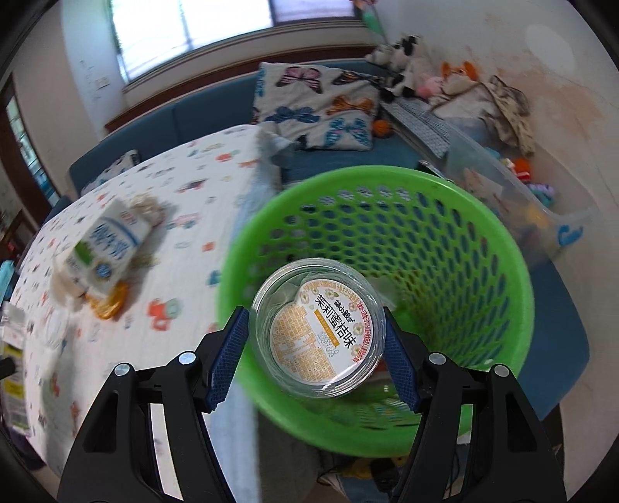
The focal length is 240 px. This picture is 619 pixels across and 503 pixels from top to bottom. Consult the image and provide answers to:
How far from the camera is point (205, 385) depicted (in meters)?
0.067

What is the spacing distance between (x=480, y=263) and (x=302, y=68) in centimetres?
109.3

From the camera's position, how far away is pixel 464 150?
0.486 m

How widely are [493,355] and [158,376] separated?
0.218m

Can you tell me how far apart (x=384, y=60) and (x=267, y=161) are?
102.6 centimetres

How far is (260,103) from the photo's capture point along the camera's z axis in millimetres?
945

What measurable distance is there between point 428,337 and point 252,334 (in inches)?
12.14

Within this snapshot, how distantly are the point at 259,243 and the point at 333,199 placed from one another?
100 mm

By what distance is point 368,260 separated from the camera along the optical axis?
0.351m

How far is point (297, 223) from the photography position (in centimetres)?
25.8

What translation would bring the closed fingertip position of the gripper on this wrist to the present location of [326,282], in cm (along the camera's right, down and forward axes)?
(0.7, -1.9, 0.1)

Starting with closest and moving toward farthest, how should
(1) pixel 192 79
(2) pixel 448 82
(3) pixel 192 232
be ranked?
(3) pixel 192 232
(2) pixel 448 82
(1) pixel 192 79

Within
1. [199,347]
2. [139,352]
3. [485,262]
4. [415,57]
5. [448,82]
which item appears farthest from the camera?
[415,57]

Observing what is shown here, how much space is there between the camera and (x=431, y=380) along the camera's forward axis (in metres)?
0.067

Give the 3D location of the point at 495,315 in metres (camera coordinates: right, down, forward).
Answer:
(0.171, 0.061, 0.167)

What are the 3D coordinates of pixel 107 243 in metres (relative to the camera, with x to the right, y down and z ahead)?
(-0.217, -0.007, 0.184)

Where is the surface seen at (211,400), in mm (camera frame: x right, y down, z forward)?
(-34, 51, 64)

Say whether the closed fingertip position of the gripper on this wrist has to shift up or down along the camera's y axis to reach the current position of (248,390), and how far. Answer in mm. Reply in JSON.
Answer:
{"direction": "down", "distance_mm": 54}

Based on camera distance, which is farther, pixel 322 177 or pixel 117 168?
pixel 117 168

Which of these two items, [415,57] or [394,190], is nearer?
[394,190]

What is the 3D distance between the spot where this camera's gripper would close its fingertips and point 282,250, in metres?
0.130

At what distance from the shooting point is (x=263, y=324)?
123 millimetres

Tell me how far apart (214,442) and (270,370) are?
0.267 ft

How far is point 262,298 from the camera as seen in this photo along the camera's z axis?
12.7 centimetres

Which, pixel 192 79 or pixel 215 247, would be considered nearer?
pixel 215 247

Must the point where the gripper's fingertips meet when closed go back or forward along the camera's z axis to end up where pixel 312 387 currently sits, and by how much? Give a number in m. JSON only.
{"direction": "back", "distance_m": 0.022}

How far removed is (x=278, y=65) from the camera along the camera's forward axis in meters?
0.862
